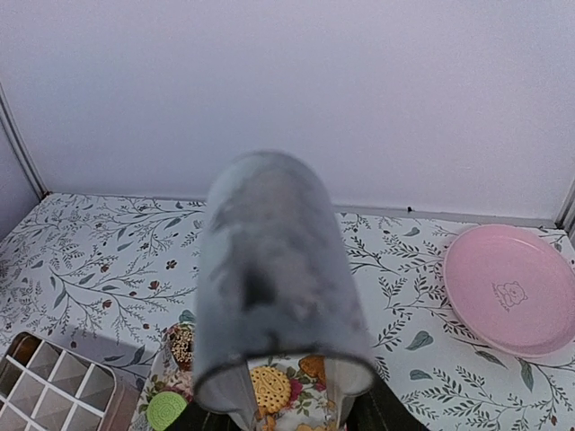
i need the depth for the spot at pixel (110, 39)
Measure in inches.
15
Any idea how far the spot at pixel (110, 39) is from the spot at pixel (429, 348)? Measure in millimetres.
609
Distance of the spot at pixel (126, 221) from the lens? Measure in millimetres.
490
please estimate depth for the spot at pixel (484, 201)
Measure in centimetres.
42
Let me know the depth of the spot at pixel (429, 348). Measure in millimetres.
269
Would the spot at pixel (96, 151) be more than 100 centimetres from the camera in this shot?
No.
